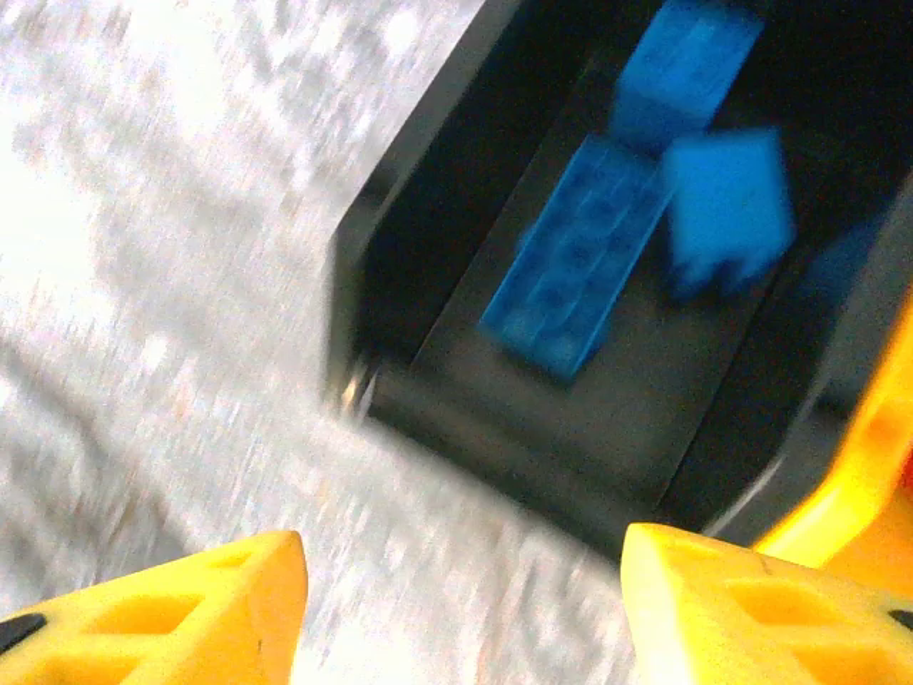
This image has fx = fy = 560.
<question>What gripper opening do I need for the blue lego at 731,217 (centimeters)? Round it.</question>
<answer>4 centimeters, roughly.</answer>
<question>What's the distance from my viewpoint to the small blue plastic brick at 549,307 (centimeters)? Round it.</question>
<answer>About 17 centimeters from the camera.</answer>
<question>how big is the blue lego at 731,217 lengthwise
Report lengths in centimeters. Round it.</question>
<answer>That's around 5 centimeters.</answer>
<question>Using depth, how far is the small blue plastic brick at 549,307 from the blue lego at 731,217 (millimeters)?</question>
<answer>63 millimeters or so.</answer>
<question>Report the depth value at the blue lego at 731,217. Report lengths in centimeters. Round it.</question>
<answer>17 centimeters, roughly.</answer>
